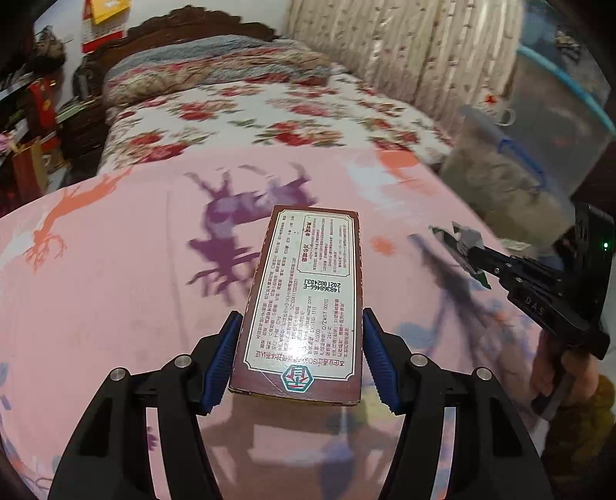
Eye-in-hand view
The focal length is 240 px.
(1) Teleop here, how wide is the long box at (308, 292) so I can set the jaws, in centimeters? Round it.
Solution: 6 cm.
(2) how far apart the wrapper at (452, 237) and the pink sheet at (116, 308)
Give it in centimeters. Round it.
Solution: 32 cm.
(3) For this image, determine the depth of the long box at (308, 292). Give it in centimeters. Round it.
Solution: 12 cm.
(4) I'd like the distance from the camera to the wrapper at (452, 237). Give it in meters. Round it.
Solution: 0.20 m.
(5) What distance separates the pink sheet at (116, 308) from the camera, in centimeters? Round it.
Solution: 16 cm.
